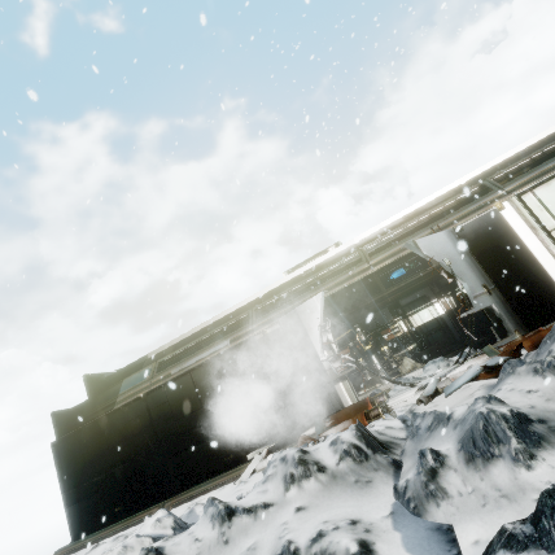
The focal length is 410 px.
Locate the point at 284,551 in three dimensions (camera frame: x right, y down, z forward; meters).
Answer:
(0.05, 3.08, 5.02)

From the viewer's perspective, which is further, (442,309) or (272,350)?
(442,309)

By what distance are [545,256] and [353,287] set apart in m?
7.50

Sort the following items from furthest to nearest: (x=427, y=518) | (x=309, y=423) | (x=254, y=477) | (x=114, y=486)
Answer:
(x=114, y=486), (x=309, y=423), (x=254, y=477), (x=427, y=518)

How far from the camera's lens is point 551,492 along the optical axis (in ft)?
12.3

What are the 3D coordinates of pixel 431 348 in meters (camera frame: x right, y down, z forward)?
(5.75, 2.62, 16.72)

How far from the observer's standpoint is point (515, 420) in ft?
16.5

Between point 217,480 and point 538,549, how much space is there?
7.95 meters

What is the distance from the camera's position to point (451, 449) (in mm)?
5393

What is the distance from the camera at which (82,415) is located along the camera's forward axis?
43.0 feet

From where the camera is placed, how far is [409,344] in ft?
58.9

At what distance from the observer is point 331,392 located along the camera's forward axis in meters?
10.3

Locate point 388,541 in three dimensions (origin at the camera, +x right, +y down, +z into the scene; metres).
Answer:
(1.13, 2.75, 4.75)

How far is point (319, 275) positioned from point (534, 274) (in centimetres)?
521

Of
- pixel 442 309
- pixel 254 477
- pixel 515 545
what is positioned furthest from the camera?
pixel 442 309

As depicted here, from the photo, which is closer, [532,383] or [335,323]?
[532,383]

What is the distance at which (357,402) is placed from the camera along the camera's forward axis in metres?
9.61

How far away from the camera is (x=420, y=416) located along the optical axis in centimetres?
663

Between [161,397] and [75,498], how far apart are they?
391cm

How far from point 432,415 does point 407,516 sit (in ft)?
5.38

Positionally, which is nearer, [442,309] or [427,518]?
[427,518]

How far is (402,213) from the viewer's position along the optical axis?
13.6 meters

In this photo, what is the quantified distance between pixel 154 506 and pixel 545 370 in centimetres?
920
